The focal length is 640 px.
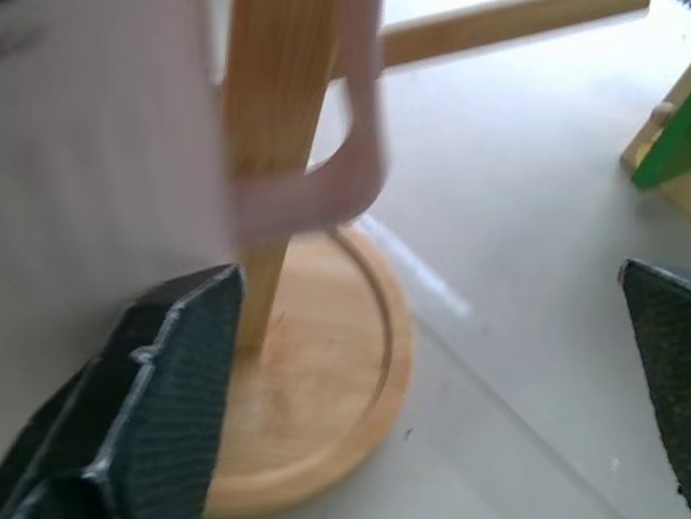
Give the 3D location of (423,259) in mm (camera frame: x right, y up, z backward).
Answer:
(33, 0, -267)

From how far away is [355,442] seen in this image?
207mm

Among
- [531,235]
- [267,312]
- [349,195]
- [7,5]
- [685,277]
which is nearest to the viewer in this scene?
[7,5]

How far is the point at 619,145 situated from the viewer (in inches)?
13.75

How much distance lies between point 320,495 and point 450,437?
0.164ft

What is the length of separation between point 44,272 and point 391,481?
15.9 cm

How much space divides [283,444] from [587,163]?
22.8 cm

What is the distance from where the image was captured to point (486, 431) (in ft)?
0.753

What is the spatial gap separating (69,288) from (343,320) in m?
0.153

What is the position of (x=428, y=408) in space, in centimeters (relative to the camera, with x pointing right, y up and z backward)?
(3.0, -5.3, -22.9)

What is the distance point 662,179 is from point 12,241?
0.996 ft

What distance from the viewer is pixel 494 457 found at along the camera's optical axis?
0.741 ft

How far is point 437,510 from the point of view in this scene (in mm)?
213

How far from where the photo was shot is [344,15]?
0.326 ft

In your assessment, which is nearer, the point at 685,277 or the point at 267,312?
the point at 685,277

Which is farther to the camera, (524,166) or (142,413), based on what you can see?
(524,166)

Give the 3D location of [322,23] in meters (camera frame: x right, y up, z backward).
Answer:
(-0.004, 0.042, -0.109)

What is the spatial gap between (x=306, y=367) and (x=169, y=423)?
152 mm

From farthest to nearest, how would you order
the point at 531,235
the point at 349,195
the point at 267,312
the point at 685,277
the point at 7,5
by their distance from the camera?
the point at 531,235 > the point at 267,312 > the point at 349,195 > the point at 685,277 > the point at 7,5

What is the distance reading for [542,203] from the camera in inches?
12.25

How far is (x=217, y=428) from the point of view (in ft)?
0.287

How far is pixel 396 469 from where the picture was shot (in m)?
0.215
